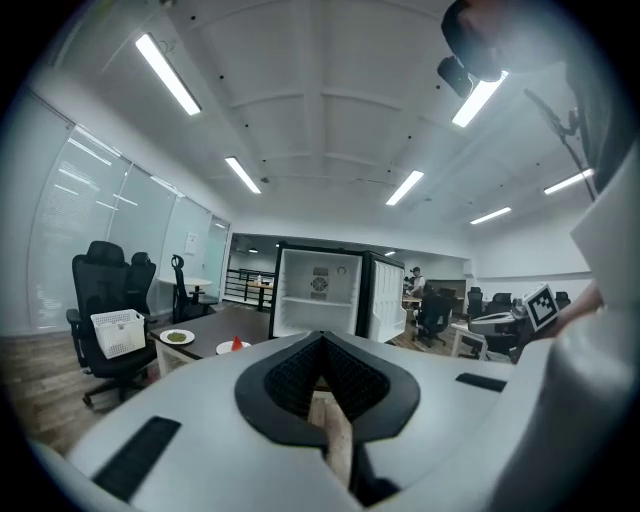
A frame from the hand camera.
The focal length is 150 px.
sensor-to-fridge located at column 320, row 294 distance ... 0.89 meters
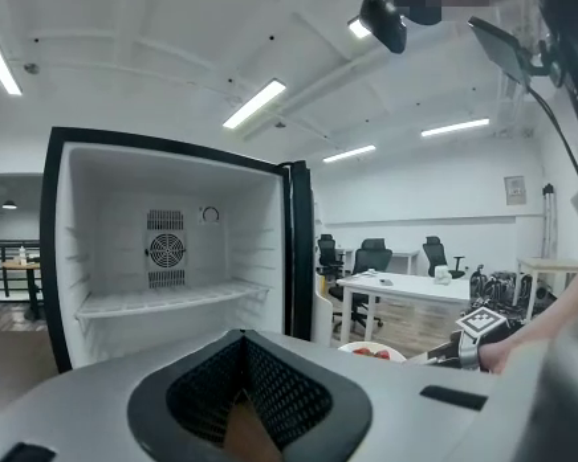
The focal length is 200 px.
sensor-to-bare fridge shelf located at column 171, row 301 distance ... 0.30 meters
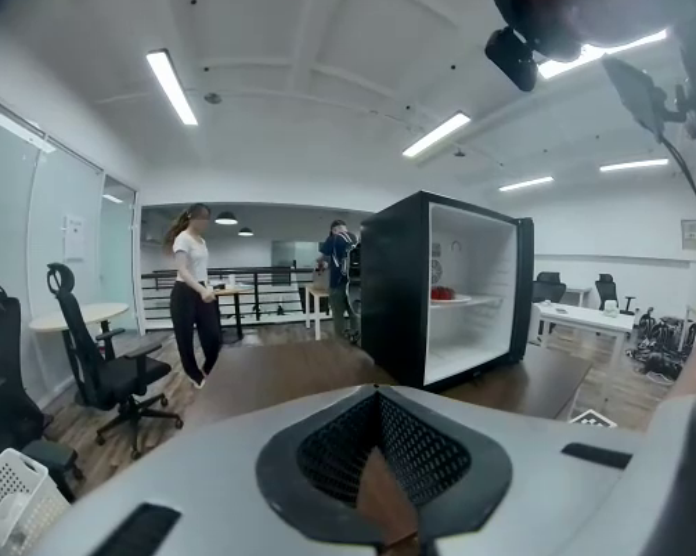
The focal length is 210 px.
sensor-to-pixel column 540, row 267 distance ... 3.89 meters
